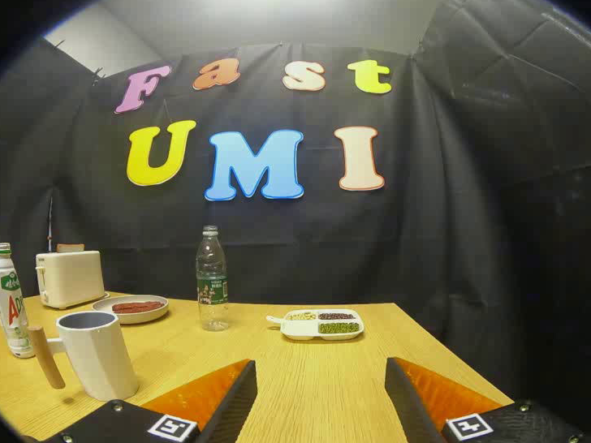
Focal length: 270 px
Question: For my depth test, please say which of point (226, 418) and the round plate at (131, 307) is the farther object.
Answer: round plate at (131, 307)

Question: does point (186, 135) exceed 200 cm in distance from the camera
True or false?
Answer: False

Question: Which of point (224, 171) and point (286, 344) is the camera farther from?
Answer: point (224, 171)

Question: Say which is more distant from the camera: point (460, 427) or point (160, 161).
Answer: point (160, 161)

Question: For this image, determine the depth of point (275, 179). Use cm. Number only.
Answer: 89.8

